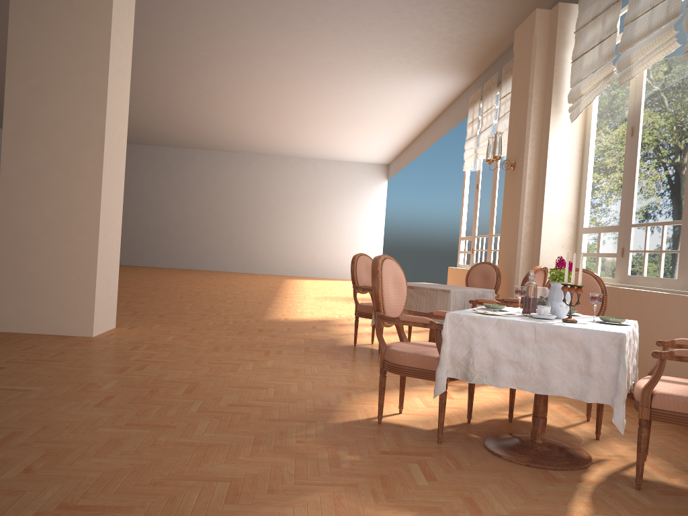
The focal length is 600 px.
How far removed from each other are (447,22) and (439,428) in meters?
6.26

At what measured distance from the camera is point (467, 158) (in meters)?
9.74

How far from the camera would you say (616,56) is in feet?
15.9

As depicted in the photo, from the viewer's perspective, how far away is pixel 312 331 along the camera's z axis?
22.3 feet

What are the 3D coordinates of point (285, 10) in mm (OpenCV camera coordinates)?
(-762, -3302, 7719)

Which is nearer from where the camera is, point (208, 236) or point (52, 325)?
point (52, 325)

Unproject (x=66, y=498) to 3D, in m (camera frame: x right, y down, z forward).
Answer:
(-0.97, 0.82, 2.09)

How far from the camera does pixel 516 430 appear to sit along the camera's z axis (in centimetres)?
334

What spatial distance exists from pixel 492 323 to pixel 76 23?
472 centimetres

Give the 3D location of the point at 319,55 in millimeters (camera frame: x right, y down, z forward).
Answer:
(-387, -3314, 9410)

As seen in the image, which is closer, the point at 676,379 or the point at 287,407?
the point at 676,379

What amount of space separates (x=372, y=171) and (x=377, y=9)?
1274 cm

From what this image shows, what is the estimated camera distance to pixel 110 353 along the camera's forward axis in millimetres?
4738

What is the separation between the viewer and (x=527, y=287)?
291cm

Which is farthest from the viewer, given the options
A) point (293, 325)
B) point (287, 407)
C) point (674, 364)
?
point (293, 325)

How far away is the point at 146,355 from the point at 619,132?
14.3 feet

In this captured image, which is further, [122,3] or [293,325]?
[293,325]

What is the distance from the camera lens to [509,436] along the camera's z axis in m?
3.09

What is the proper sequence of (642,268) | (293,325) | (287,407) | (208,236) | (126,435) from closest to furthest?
(126,435) → (287,407) → (642,268) → (293,325) → (208,236)

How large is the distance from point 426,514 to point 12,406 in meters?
2.27

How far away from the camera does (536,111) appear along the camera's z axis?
5.89m

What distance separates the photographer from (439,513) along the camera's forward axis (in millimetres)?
2176

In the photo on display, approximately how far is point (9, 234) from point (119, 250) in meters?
1.01
